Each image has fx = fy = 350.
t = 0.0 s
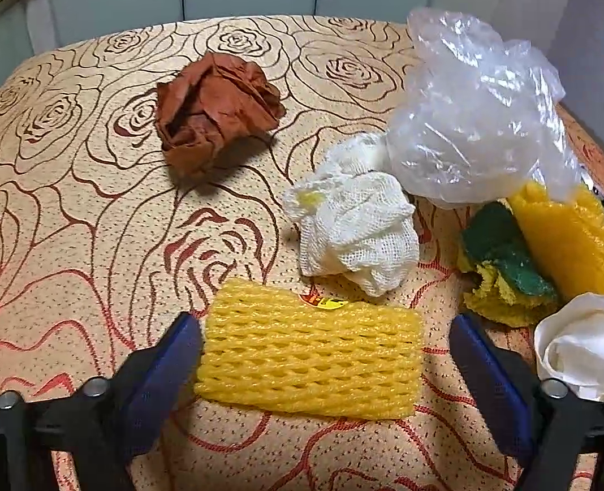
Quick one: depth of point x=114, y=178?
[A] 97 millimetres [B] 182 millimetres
B
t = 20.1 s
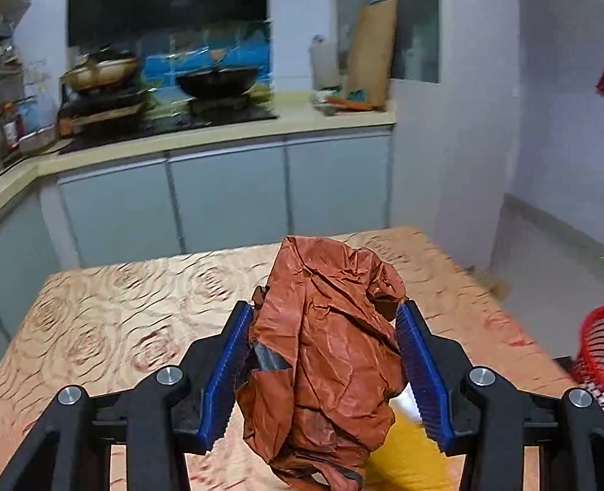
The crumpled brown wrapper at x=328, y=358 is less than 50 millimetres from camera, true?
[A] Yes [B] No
B
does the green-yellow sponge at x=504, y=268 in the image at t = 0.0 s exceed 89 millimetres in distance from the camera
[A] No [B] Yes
B
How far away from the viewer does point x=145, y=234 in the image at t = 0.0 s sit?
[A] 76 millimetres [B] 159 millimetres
B
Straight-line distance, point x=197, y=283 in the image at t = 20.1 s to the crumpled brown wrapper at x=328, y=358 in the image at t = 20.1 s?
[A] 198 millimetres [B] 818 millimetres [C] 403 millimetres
C
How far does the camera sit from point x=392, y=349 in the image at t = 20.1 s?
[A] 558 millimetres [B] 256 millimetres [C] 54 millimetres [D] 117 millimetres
D
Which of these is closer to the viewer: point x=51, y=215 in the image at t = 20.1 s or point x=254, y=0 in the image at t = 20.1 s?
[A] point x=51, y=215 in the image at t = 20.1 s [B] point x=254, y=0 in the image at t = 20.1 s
A
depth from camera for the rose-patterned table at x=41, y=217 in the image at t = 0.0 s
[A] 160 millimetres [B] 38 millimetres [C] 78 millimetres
A
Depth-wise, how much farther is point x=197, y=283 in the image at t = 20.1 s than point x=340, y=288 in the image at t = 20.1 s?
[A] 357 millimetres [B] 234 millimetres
A
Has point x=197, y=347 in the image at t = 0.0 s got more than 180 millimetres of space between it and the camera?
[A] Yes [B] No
B
